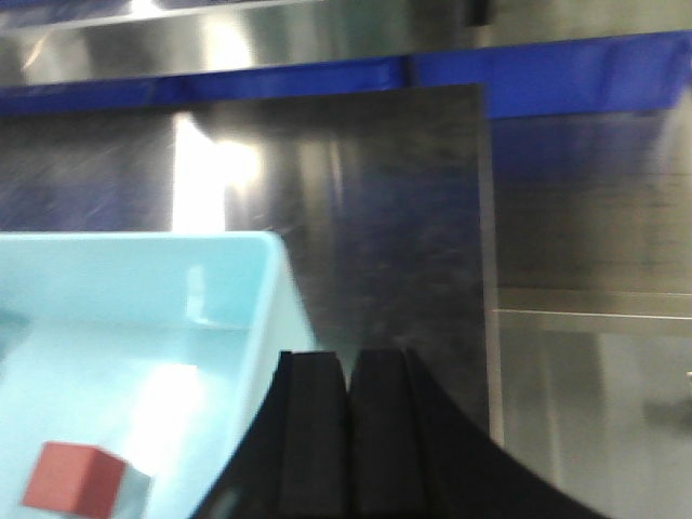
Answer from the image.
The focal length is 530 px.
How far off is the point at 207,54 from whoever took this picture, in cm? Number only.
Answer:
46.2
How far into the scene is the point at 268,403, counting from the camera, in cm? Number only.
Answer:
9.7
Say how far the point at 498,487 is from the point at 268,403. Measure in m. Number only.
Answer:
0.043
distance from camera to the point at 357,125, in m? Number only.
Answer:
0.471
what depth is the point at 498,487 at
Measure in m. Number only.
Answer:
0.072
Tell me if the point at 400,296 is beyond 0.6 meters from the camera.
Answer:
no
